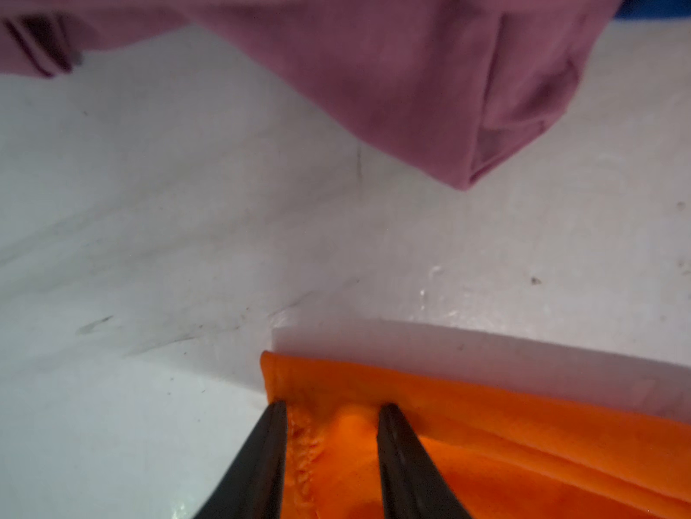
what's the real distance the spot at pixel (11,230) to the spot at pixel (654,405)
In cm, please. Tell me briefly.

Looks like 21.1 centimeters.

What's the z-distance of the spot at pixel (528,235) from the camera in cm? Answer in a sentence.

The camera is 8.0 centimeters from the spot at pixel (528,235).

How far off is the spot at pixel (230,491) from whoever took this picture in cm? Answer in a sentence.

It's about 6.2 centimeters away.

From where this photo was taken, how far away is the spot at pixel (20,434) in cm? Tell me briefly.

Looks like 12.0 centimeters.

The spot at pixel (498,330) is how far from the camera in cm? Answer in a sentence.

Its depth is about 9.0 centimeters.

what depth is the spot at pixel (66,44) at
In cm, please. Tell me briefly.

Depth: 7.0 centimeters.

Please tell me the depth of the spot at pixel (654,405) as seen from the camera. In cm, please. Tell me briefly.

9.3 centimeters, roughly.

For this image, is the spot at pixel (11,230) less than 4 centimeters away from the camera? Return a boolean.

false

